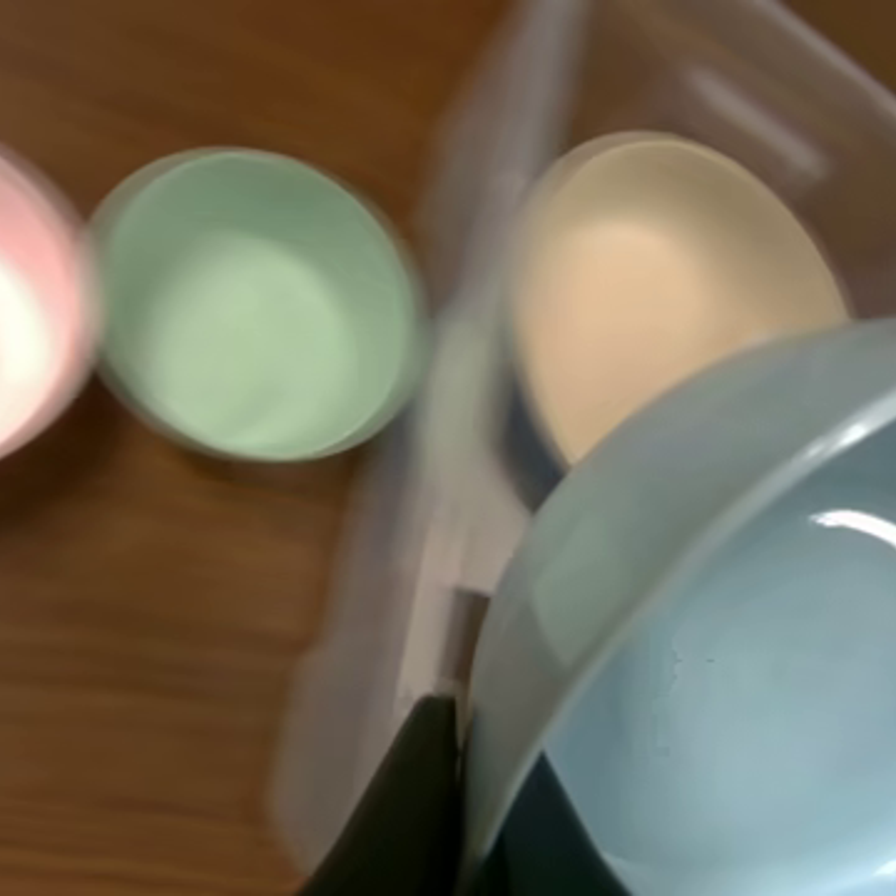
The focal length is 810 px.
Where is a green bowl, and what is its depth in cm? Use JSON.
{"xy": [260, 284], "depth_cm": 34.3}
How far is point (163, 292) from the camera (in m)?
0.322
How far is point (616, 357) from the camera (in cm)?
39.7
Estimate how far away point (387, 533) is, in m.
0.347
